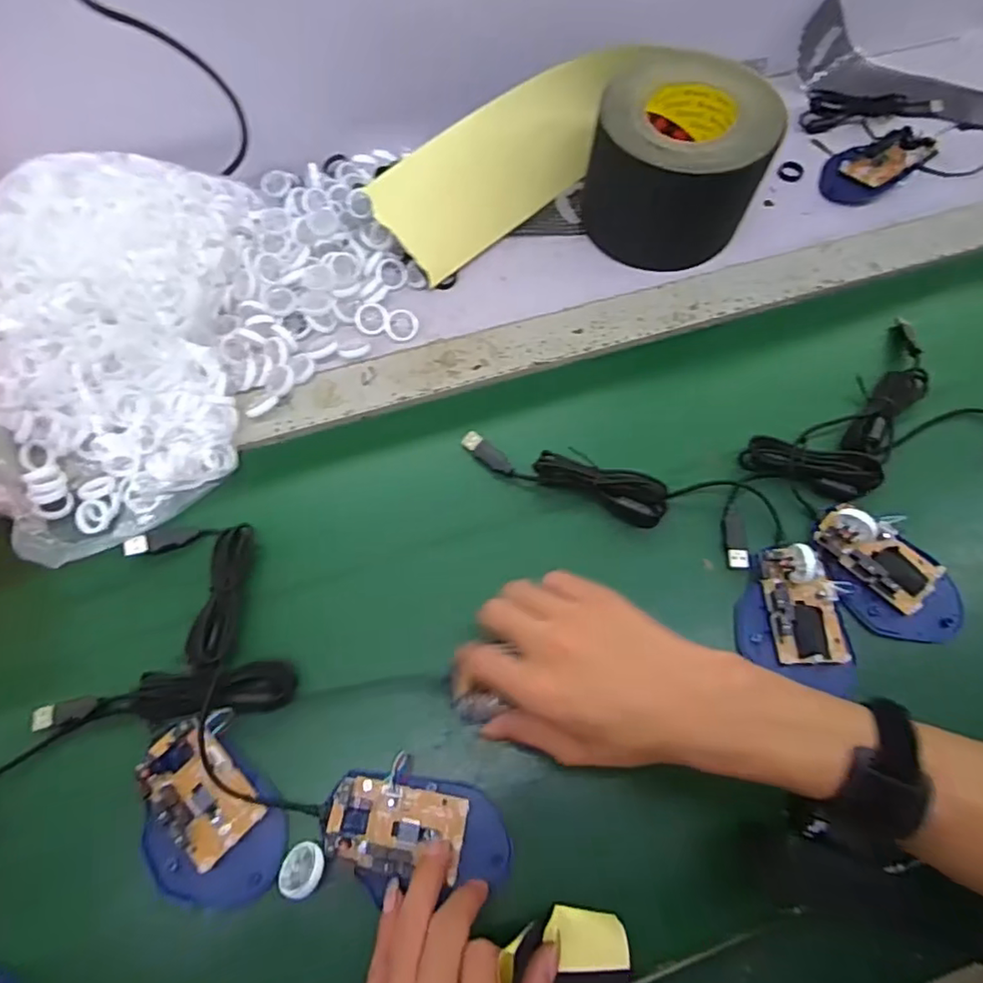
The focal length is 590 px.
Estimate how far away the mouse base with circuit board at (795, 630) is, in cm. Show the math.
Opposite edges: (801, 543), (801, 684)
Real span ≈ 9.2 cm
Apparent span = 684 - 543 = 141 px
Depth = focal length · real span / apparent span = 590 · 9.2 / 141 = 38.5 cm
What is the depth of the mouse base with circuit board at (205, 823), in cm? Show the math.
Opposite edges: (216, 711), (216, 910)
Real span ≈ 11.7 cm
Apparent span = 910 - 711 = 199 px
Depth = focal length · real span / apparent span = 590 · 11.7 / 199 = 34.7 cm
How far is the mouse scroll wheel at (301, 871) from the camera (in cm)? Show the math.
Opposite edges: (302, 841), (302, 900)
Real span ≈ 3.3 cm
Apparent span = 900 - 841 = 59 px
Depth = focal length · real span / apparent span = 590 · 3.3 / 59 = 33.0 cm
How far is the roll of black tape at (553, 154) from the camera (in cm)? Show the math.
Opposite edges: (366, 186), (782, 143)
Real span ≈ 36.8 cm
Apparent span = √((782 - 366)² + (186 - 143)²) = 418 px
Depth = focal length · real span / apparent span = 590 · 36.8 / 418 = 51.9 cm
